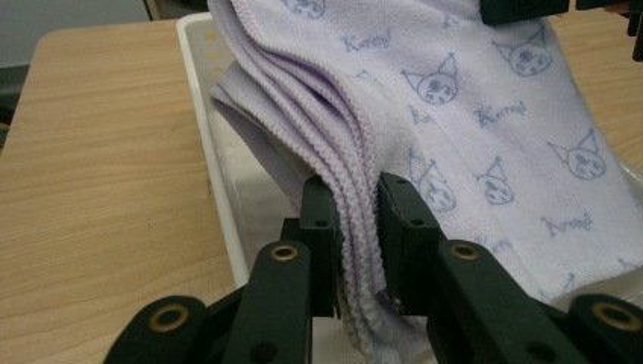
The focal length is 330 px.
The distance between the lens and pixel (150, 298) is 0.194 m.
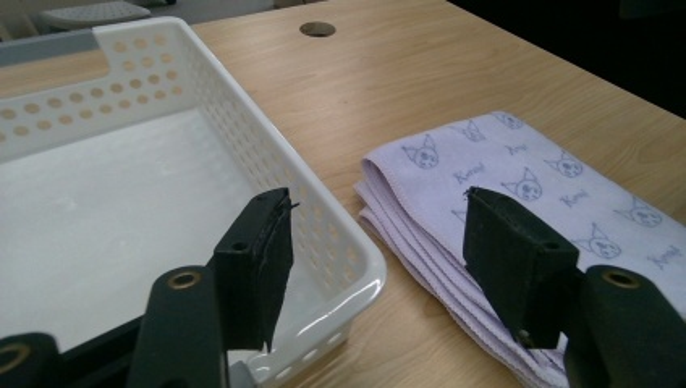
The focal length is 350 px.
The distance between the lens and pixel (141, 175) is 0.274 m.
